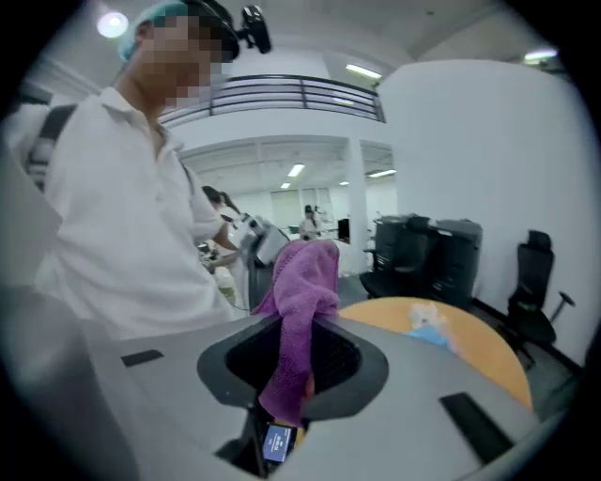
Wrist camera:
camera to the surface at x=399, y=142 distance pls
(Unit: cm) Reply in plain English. From where the picture was taken, the surface at x=399, y=142 is about 184.6 centimetres away.
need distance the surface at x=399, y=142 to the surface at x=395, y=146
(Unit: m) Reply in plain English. Measured point to point, the surface at x=399, y=142 and the surface at x=395, y=146 are 0.107 metres apart.
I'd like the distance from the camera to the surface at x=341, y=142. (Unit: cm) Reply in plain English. Seen from the camera, the surface at x=341, y=142 lies at a depth of 204.1 centimetres.
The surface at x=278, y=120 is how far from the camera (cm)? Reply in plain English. Looking through the camera, the surface at x=278, y=120 is about 185.1 centimetres away.
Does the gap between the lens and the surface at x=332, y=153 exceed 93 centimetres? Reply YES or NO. YES
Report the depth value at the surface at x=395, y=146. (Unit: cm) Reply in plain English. The surface at x=395, y=146 appears at a camera distance of 195.1 centimetres.
